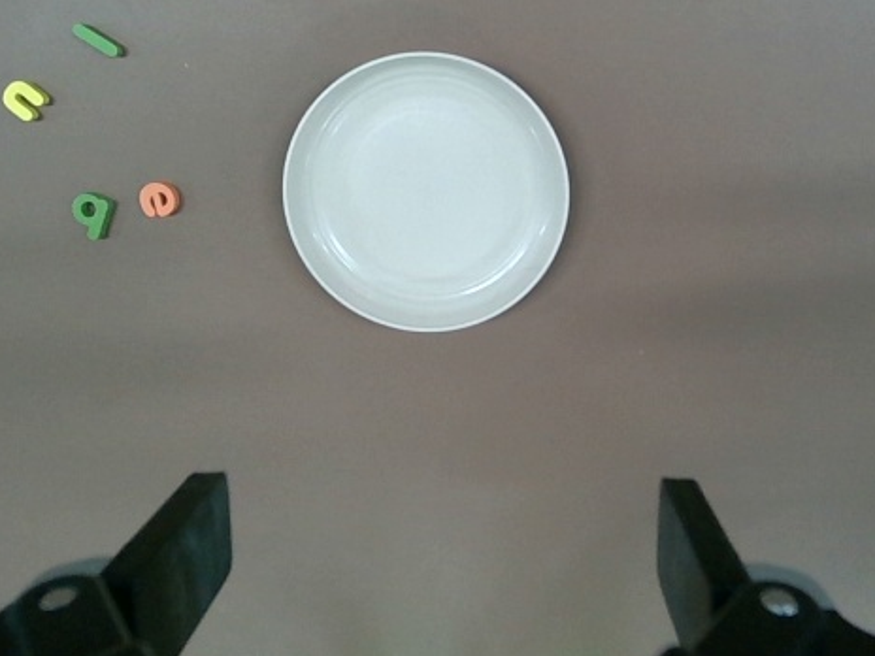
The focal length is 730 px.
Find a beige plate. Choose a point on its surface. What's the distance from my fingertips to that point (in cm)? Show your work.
Where the fingertips would meet: pixel (450, 494), depth ≈ 16.4 cm
Beige plate: pixel (427, 189), depth ≈ 52.5 cm
Forward = object depth − fingertip depth = 52.5 − 16.4 = 36.1 cm
Right of the fingertips ≈ -4.1 cm
Down from the fingertips ≈ -8.8 cm
Straight-line distance = √(forward² + right² + down²) = √(36.1² + (-4.1)² + (-8.8)²) = 37.4 cm
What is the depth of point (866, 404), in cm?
57.1
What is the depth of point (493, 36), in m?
0.504
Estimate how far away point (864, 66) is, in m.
0.510
